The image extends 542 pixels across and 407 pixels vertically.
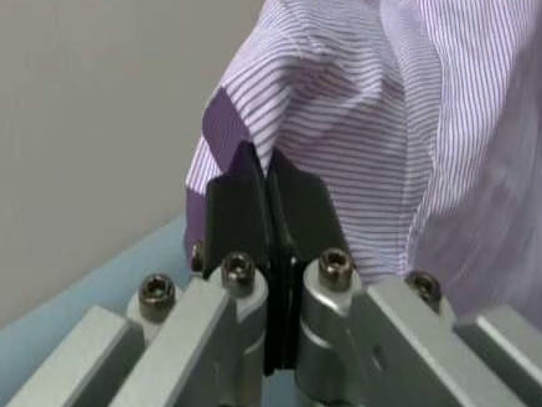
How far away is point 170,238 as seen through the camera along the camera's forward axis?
679 mm

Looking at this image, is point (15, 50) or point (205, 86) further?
point (205, 86)

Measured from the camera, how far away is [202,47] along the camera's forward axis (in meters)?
0.799

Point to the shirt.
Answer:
(407, 104)

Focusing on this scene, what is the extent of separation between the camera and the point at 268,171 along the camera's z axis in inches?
5.36

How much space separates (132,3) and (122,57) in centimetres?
8.0

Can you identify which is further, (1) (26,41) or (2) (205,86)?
(2) (205,86)

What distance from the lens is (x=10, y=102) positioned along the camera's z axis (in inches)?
20.86

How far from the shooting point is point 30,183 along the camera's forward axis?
0.550 meters

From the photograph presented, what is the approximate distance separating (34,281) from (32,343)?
77 mm

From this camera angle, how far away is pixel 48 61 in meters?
0.572

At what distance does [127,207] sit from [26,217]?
0.550 feet

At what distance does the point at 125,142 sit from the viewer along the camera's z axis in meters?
0.675

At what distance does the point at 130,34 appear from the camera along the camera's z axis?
68.0 cm

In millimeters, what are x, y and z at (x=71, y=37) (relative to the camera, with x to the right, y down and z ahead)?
(-320, -199, 600)

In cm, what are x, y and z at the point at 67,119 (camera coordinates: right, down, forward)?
(-32.1, -9.9, 59.5)

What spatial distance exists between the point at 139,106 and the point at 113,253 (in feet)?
0.658
